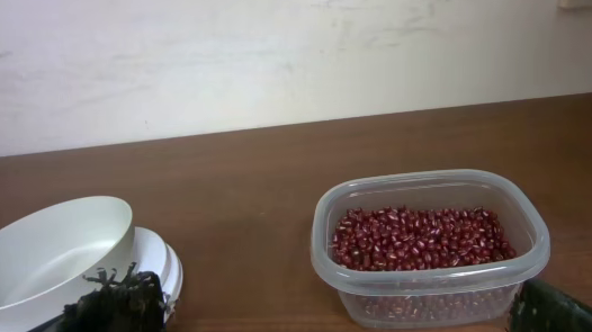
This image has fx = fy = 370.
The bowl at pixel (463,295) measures 0.156 m across.
